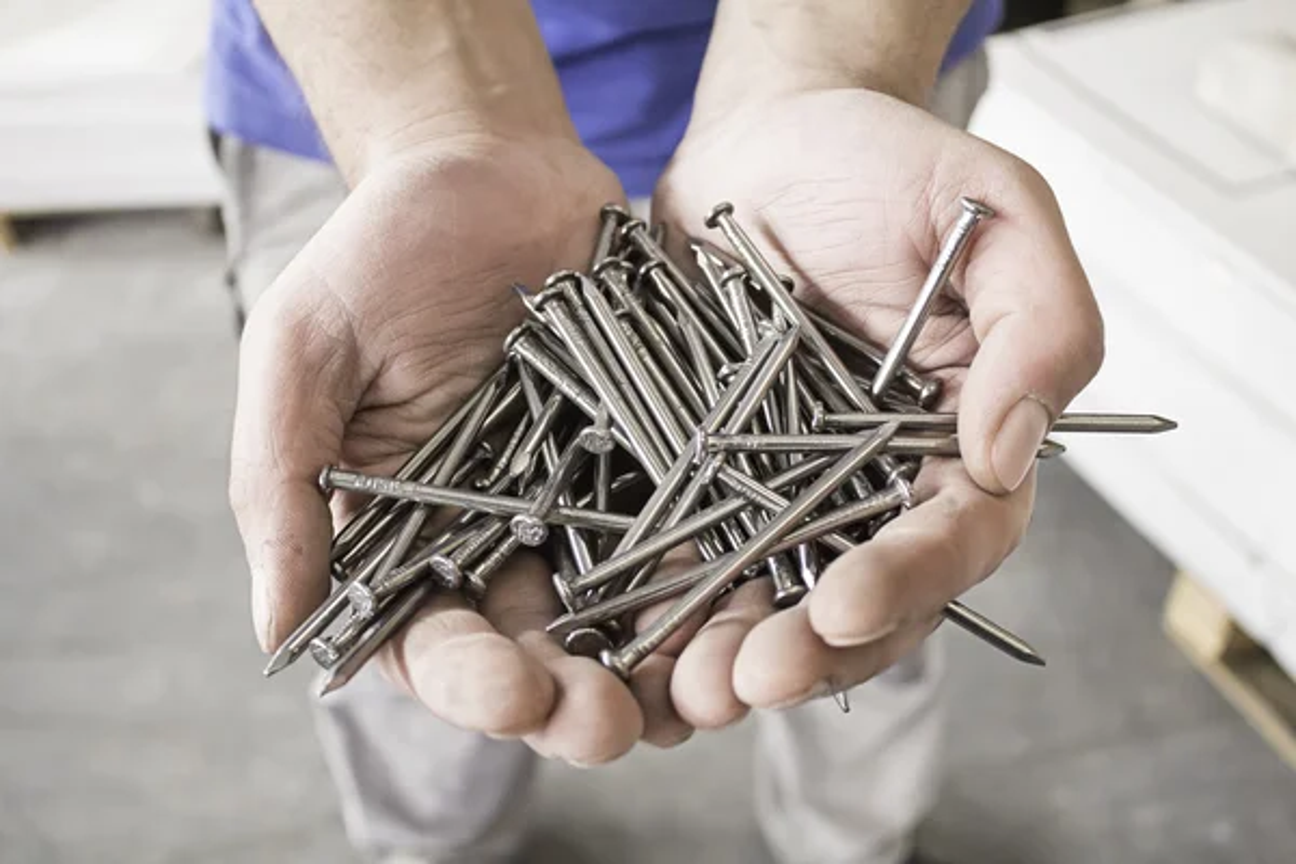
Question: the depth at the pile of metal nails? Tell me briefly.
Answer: Looks like 19.1 inches.

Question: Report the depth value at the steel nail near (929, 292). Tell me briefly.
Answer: It's 18.9 inches away.

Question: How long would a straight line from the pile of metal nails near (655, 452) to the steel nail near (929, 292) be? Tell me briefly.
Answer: That's roughly 3.3 inches.

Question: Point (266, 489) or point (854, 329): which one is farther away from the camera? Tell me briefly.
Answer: Point (854, 329) is farther.

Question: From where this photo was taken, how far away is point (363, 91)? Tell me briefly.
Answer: Roughly 21.2 inches from the viewpoint.

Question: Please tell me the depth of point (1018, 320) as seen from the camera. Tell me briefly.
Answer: Looks like 17.3 inches.

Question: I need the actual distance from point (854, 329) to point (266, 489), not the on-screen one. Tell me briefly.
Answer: roughly 7.0 inches

